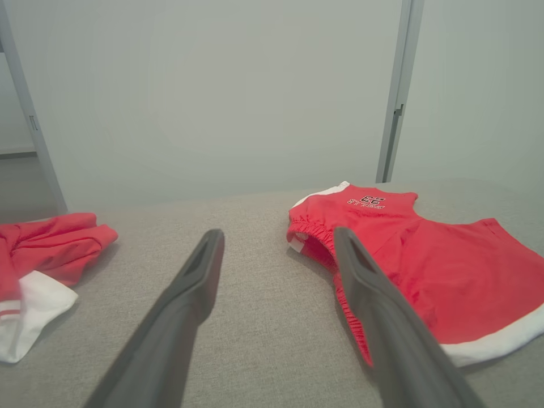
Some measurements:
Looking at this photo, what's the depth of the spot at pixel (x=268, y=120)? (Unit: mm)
803 mm.
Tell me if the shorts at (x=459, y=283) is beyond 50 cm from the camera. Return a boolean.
False
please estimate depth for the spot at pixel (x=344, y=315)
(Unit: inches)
10.3 in.
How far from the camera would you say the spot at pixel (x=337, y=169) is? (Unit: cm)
91.1 cm.
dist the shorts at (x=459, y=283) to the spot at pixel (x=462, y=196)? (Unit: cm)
30.8 cm.
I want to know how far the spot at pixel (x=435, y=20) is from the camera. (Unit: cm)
77.9 cm.
